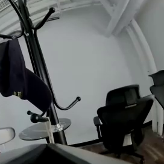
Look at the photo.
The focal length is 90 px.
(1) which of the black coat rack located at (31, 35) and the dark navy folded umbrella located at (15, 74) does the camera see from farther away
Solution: black coat rack
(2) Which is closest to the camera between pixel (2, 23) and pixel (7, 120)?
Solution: pixel (2, 23)
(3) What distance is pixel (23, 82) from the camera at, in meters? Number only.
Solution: 0.21
